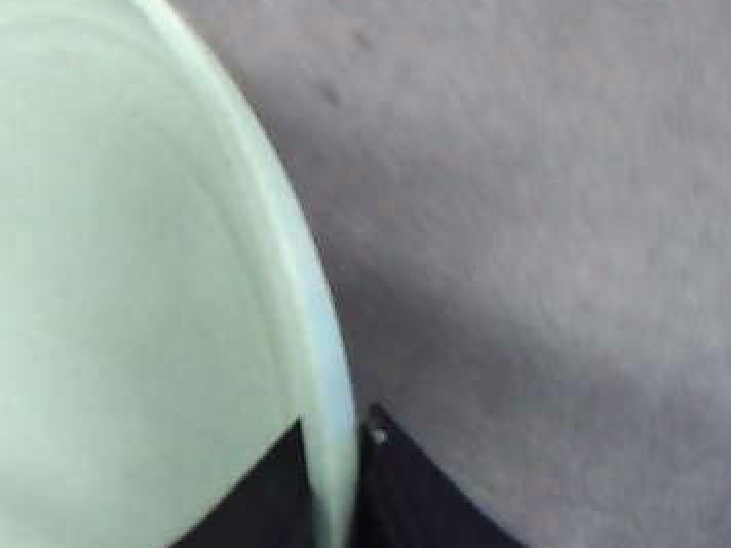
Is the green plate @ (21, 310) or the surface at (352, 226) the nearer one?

The green plate @ (21, 310)

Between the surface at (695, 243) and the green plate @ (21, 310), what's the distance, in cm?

20.6 centimeters

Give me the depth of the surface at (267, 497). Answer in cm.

10.2 centimeters

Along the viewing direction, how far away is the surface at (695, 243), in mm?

298 millimeters

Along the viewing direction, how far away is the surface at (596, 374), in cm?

29.5 centimeters

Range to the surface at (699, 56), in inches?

12.3 inches

